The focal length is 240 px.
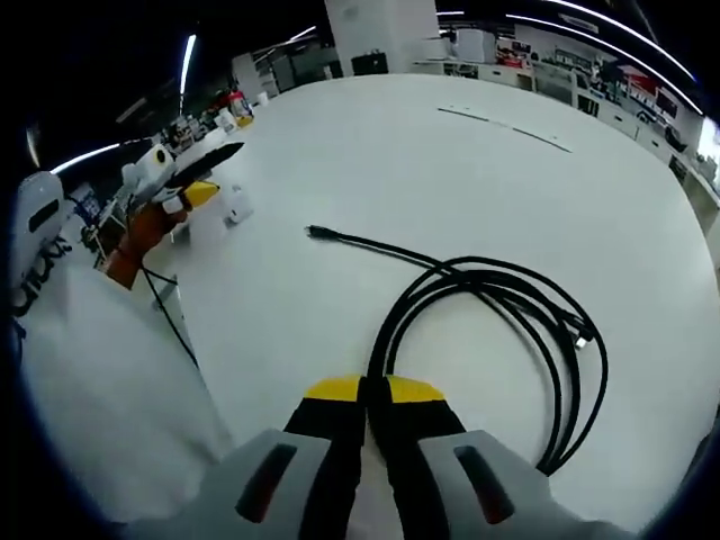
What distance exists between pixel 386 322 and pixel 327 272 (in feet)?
0.241

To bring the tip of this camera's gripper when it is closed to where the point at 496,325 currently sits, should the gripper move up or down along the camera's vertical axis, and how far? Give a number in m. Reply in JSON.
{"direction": "up", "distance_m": 0.020}

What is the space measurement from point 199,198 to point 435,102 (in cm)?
54.9

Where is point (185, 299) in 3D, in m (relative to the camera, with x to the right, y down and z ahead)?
(-0.225, 0.030, 0.216)

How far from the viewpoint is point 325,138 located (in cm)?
40.1

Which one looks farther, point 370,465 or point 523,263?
point 523,263

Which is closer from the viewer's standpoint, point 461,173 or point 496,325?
point 496,325

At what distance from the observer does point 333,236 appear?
0.219 metres

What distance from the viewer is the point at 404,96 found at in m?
0.545

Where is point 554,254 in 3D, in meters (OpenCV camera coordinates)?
(0.159, -0.017, 0.165)

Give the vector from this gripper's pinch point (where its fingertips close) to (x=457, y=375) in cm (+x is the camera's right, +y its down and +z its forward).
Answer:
(4.1, 0.7, 0.4)

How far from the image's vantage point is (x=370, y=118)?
17.11 inches

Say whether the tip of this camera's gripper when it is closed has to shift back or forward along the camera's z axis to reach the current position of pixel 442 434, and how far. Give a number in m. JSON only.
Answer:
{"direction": "back", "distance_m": 0.066}

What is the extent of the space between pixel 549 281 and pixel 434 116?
0.407 metres

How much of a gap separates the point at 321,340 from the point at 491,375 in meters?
0.118

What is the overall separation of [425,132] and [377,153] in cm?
10.8

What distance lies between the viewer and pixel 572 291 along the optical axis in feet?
0.466

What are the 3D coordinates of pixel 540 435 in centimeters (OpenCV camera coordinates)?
(10.3, 10.0, 9.3)

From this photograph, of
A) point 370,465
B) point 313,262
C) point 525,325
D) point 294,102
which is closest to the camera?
point 370,465

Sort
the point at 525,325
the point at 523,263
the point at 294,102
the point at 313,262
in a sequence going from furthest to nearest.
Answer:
1. the point at 294,102
2. the point at 313,262
3. the point at 523,263
4. the point at 525,325

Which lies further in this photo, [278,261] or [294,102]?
[294,102]

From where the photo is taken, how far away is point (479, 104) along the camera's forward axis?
43.6cm

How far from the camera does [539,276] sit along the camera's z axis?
0.497ft

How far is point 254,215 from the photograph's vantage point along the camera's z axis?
28.0 cm

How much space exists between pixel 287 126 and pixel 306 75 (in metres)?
7.858

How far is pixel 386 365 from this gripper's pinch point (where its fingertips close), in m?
0.011

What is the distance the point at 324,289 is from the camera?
0.188m
